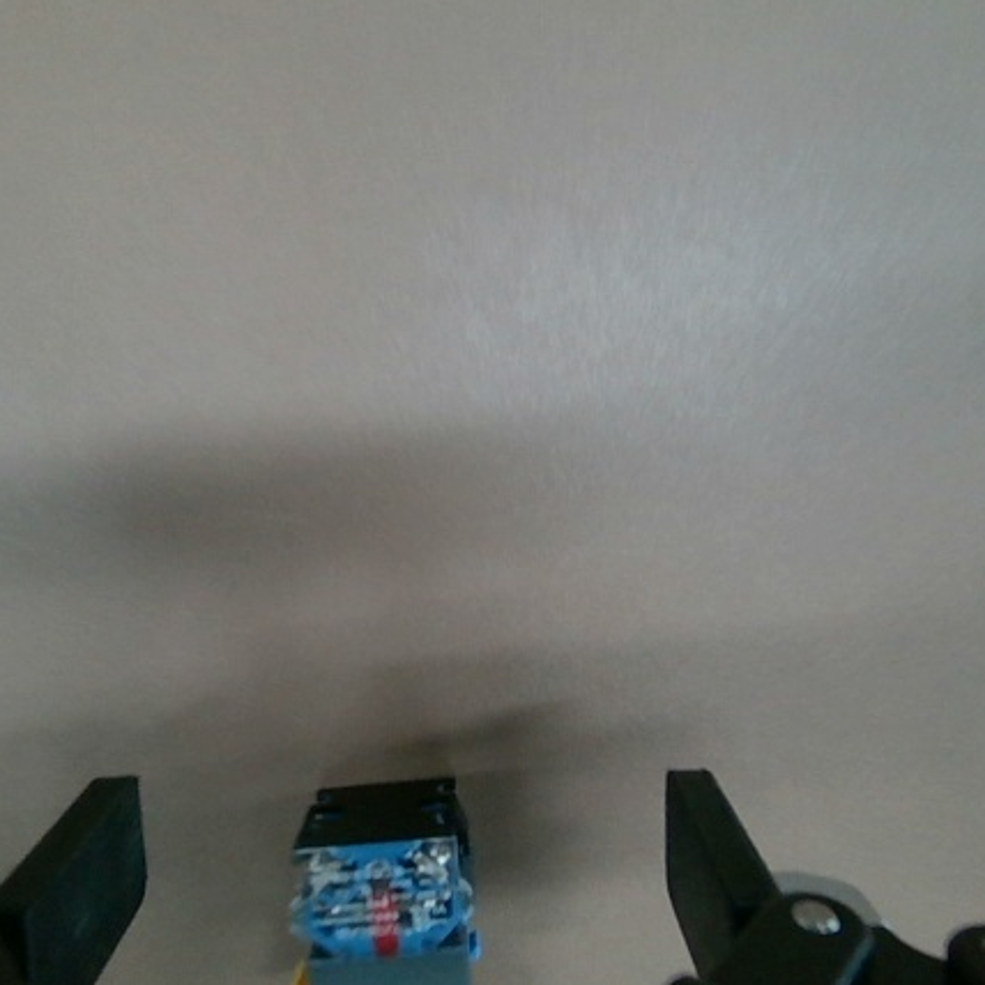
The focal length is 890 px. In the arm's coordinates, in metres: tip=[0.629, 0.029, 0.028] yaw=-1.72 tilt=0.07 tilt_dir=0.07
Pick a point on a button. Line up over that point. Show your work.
Button: pixel (383, 882)
Where the gripper would land: (416, 720)
Gap right in the image: about -0.005 m
Gap up in the image: about -0.024 m
Image right, in the arm's axes = (cos(yaw), sin(yaw)) = (cos(-1.72), sin(-1.72)) = (-0.149, -0.989)
Image up, in the arm's axes = (-sin(yaw), cos(yaw)) = (0.989, -0.149)
Move = gap right * image right + gap up * image up = -0.005 * (-0.149, -0.989) + (-0.024) * (0.989, -0.149) = (-0.023, 0.009) m
Goal = tip + move = (0.629, 0.029) + (-0.023, 0.009) = (0.606, 0.038) m
Distance to move = sqrt((-0.023)^2 + 0.009^2) = 0.025 m
Lined up before moving (within 0.02 m)? 0.025 >= 0.02, so no
